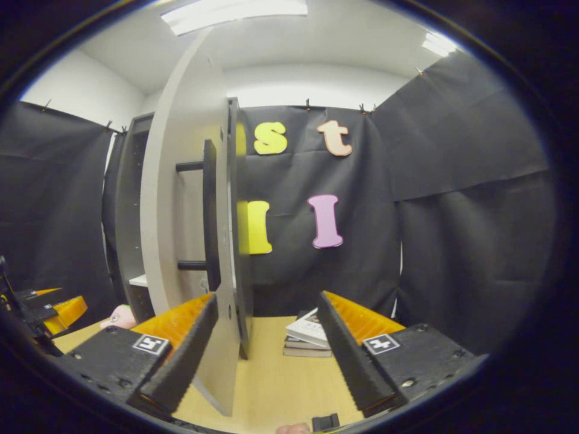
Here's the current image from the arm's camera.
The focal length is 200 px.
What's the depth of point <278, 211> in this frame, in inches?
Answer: 39.7 in.
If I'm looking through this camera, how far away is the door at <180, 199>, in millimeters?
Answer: 159 mm.
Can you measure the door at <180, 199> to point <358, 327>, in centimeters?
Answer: 18.4 cm.
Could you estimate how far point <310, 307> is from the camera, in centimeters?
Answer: 97.2 cm.
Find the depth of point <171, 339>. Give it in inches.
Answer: 2.6 in.
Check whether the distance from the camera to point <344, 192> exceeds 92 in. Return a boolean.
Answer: False
